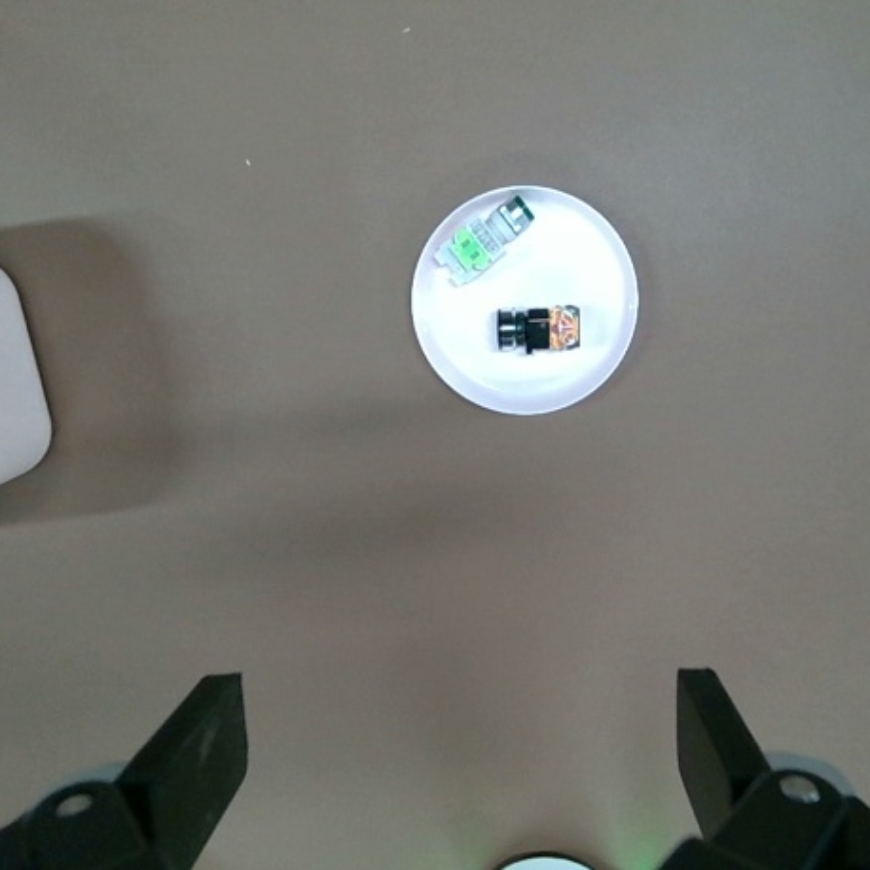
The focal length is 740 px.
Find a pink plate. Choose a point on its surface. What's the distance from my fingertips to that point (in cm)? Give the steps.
Where the fingertips would meet: pixel (459, 685), depth ≈ 16.4 cm
Pink plate: pixel (524, 383), depth ≈ 62.2 cm
Ahead = object depth − fingertip depth = 62.2 − 16.4 = 45.8 cm
Right of the fingertips ≈ 2.4 cm
Down from the fingertips ≈ -8.9 cm
Straight-line distance = √(ahead² + right² + down²) = √(45.8² + 2.4² + (-8.9)²) = 46.7 cm
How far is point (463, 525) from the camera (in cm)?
65.2
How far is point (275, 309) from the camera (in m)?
0.625
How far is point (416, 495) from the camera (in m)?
0.649
